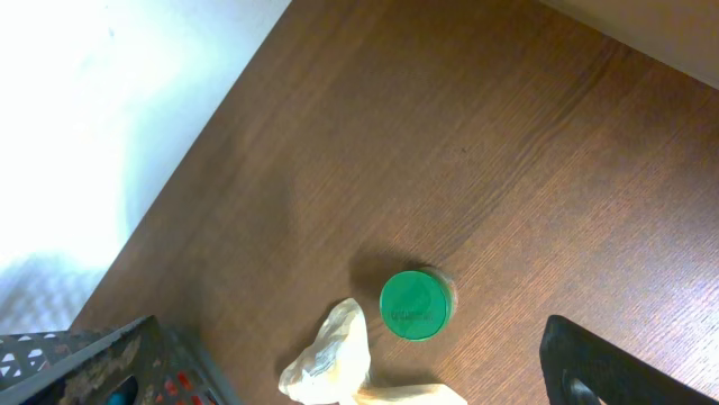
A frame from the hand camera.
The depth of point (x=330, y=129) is 50 cm.
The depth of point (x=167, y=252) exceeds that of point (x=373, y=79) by 10 cm.
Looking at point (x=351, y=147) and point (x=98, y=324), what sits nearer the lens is point (x=351, y=147).
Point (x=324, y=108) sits 51 cm from the camera.
